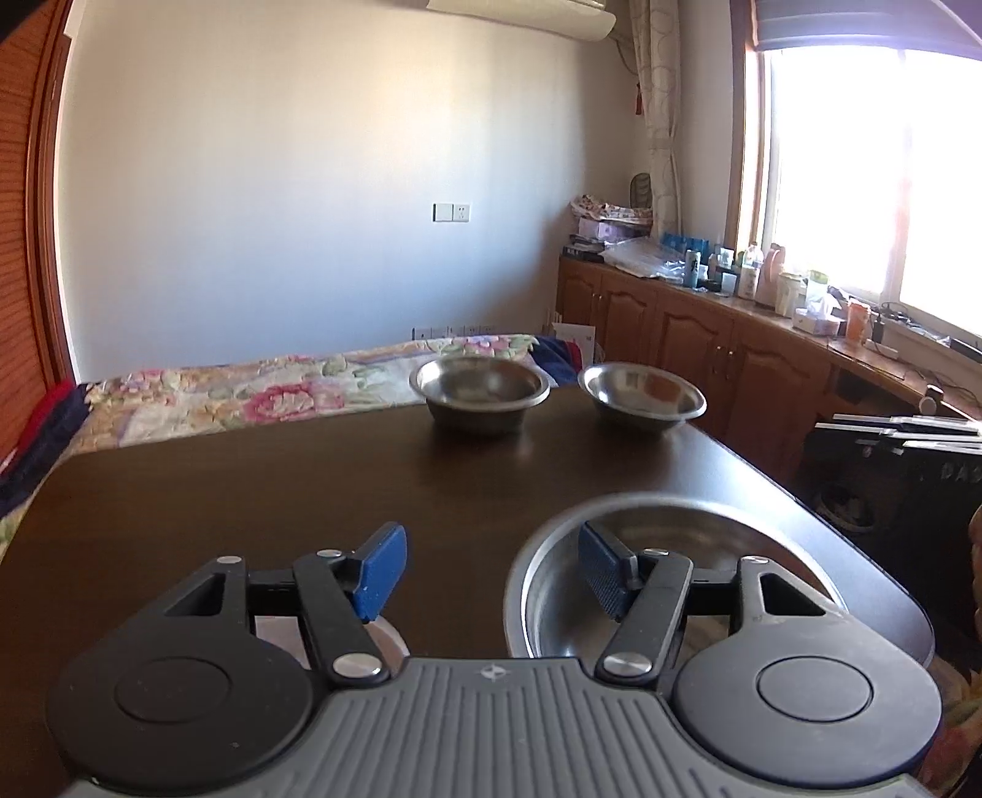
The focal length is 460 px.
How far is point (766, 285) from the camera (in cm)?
132.8
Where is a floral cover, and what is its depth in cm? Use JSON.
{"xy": [148, 406], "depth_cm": 89.9}
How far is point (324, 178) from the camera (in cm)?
160.4
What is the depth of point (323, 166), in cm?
157.9
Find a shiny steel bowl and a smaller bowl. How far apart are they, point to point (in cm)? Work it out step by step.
Shiny steel bowl: pixel (465, 386), depth ≈ 45.4 cm
Smaller bowl: pixel (632, 395), depth ≈ 47.3 cm
Offset in the image plane ≈ 17.5 cm
Depth offset = 47.3 − 45.4 = 1.9 cm
Total distance = √(offset in the image plane² + depth offset²) = √(17.5² + 1.9²) = 17.6 cm
